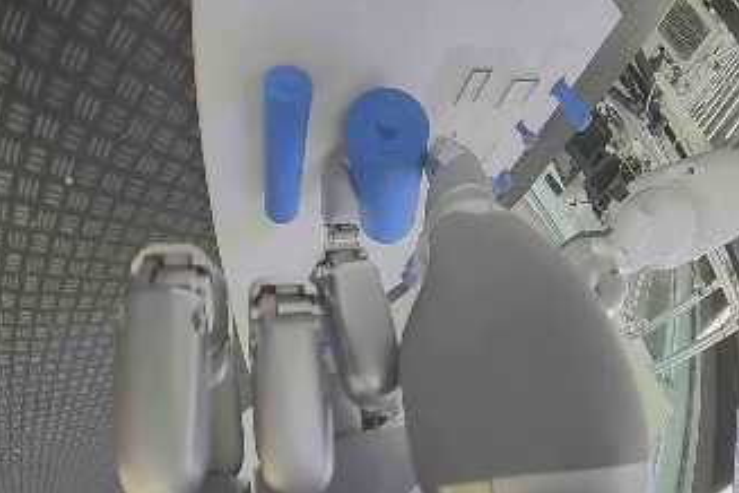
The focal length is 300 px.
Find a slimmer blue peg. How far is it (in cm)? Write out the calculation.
Location: (285, 141)
Edges: (275, 222), (290, 67)
Apparent span = √((290 − 275)² + (222 − 67)²) = 156 px
Actual span ≈ 4.8 cm
Depth = focal length × actual span ÷ apparent span = 300 × 4.8 ÷ 156 = 9.2 cm
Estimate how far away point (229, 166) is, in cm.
9.5
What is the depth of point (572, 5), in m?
0.171
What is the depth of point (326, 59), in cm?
9.2
